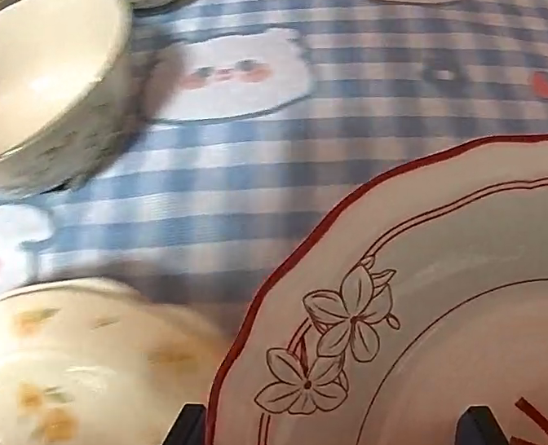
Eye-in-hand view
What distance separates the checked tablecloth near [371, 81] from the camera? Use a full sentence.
In this image, the depth of the checked tablecloth near [371, 81] is roughly 0.270 meters.

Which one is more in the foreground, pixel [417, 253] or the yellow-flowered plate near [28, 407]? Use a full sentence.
For pixel [417, 253] versus the yellow-flowered plate near [28, 407], closer to the camera is pixel [417, 253].

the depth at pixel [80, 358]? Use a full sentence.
From the viewpoint of this photo, pixel [80, 358] is 0.164 meters away.

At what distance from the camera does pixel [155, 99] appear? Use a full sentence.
Pixel [155, 99] sits 0.280 meters from the camera.

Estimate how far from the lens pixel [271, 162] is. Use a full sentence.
Looking through the camera, pixel [271, 162] is about 0.247 meters away.

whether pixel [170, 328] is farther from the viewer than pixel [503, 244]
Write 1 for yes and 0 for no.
1

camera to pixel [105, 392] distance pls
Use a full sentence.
From the look of it, pixel [105, 392] is 0.163 meters from the camera.

